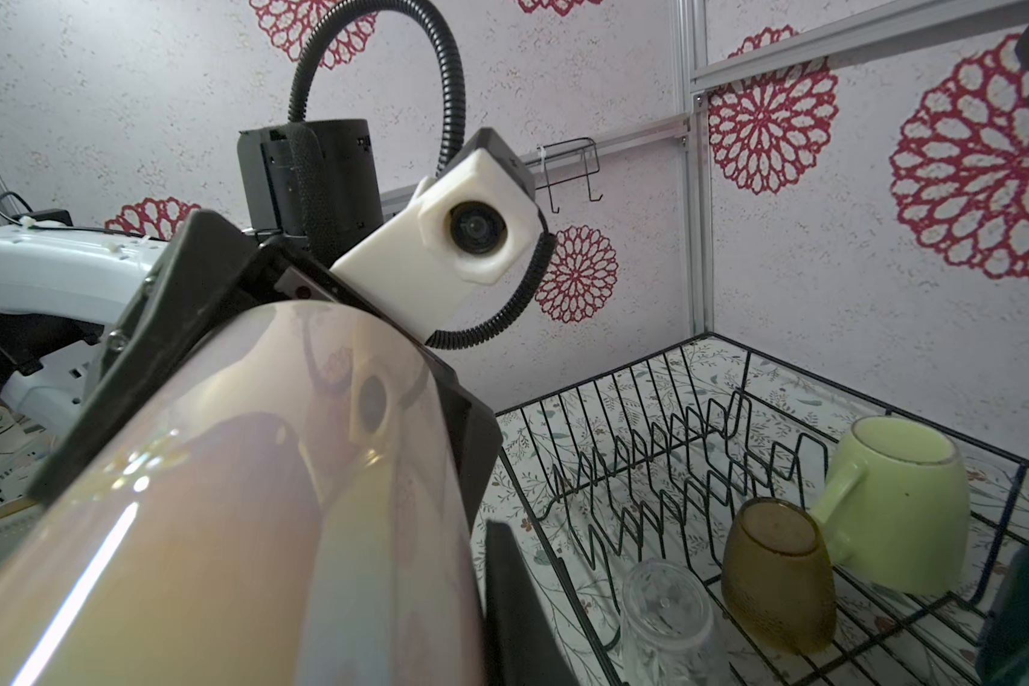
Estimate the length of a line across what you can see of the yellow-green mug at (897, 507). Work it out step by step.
Actual size ≈ 12.1 cm
Edges: (873, 581), (925, 426)
Apparent size = √((925 - 873)² + (581 - 426)²) = 163 px
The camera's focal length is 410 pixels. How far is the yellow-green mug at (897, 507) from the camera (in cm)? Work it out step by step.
Distance from the camera = focal length · actual size / apparent size = 410 · 12.1 / 163 = 30.4 cm
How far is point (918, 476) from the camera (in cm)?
28.6
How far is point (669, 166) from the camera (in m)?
0.723
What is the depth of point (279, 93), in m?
0.575
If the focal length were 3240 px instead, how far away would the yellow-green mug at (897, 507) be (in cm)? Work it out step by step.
Distance from the camera = focal length · actual size / apparent size = 3240 · 12.1 / 163 = 240.5 cm
